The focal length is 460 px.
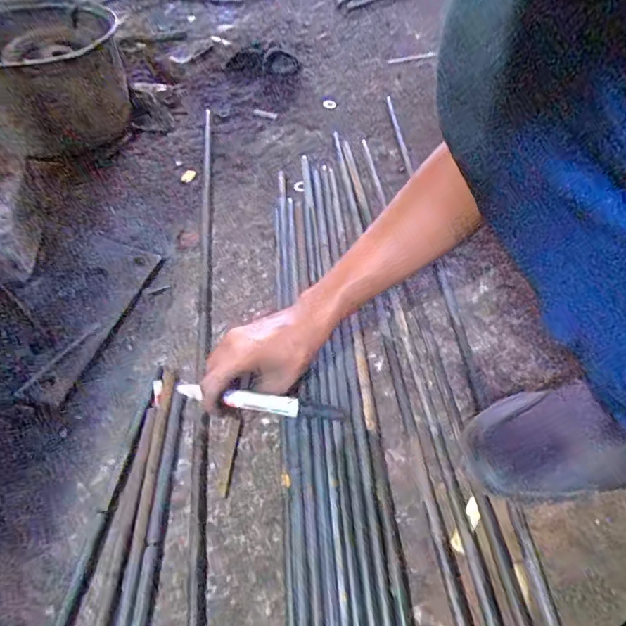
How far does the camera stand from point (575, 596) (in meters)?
0.398

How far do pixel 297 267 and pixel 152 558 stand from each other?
1.132ft

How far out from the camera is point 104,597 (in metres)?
0.385

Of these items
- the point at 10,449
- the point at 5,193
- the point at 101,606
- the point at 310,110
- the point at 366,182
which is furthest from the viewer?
the point at 310,110

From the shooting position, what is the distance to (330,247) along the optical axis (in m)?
0.592

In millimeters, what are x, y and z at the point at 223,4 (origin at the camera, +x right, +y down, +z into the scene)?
(-207, -711, 1056)

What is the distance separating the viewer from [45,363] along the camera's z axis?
49.4 cm

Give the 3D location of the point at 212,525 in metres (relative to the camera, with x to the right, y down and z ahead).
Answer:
(-0.093, 0.196, 0.421)

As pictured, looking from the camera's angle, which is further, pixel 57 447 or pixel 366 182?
pixel 366 182

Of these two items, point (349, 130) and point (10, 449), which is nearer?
point (10, 449)

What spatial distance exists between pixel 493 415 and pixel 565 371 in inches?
4.77

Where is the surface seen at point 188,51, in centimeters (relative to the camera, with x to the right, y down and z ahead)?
(-25.4, -53.1, 93.2)

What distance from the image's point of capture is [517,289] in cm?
56.1

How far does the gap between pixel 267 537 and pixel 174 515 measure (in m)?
0.090

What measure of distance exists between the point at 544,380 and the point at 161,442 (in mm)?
405

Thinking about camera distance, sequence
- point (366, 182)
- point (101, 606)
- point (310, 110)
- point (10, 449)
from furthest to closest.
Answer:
point (310, 110), point (366, 182), point (10, 449), point (101, 606)

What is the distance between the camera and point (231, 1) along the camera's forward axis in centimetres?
105.8

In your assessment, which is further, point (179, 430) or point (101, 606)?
point (179, 430)

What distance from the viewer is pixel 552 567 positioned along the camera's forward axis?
1.350 ft

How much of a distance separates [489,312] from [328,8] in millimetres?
808

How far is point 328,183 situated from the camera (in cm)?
67.4

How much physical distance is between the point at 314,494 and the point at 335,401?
0.093 meters

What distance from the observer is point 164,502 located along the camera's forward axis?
0.429 meters
